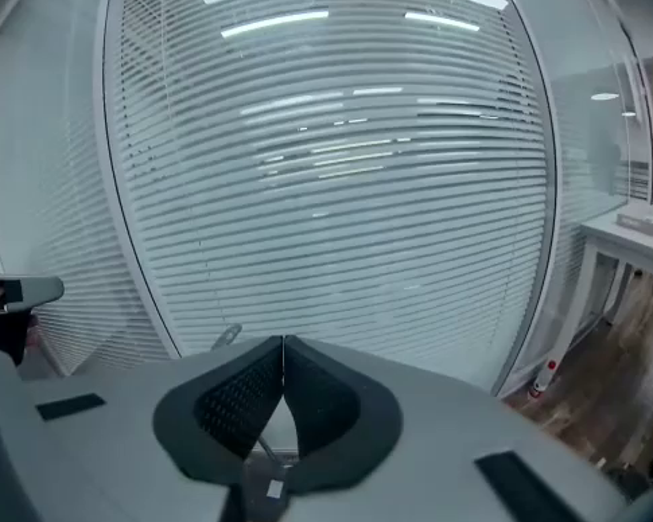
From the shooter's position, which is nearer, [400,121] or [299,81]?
[299,81]

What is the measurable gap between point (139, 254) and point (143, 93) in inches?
12.56

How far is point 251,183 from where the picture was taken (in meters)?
0.294

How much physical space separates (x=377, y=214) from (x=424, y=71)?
0.860 ft

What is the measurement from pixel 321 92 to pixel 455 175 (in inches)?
10.50

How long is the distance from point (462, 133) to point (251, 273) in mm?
454

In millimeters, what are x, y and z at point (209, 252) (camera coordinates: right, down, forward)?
(-209, -13, 327)

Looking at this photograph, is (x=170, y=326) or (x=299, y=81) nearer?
(x=299, y=81)

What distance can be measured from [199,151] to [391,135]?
0.312 metres

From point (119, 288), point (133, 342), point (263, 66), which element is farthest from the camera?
point (133, 342)

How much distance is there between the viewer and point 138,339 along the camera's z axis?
380 millimetres

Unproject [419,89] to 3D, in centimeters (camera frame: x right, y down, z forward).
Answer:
(16.6, -27.3, 26.3)

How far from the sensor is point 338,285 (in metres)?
0.378

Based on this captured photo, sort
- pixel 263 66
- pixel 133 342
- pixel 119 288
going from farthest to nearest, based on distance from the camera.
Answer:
1. pixel 133 342
2. pixel 119 288
3. pixel 263 66

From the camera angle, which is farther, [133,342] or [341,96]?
[133,342]

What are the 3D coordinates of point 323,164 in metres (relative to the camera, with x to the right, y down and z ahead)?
(-0.001, -0.149, 0.297)

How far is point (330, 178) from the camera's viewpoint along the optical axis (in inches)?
12.05

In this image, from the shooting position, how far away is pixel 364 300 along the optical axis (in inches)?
15.59

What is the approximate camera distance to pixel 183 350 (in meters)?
0.400

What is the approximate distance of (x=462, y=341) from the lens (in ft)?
1.563

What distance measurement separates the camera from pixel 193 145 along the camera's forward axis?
256 mm

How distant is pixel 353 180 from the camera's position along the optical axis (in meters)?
0.312

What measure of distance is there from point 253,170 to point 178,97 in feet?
0.631
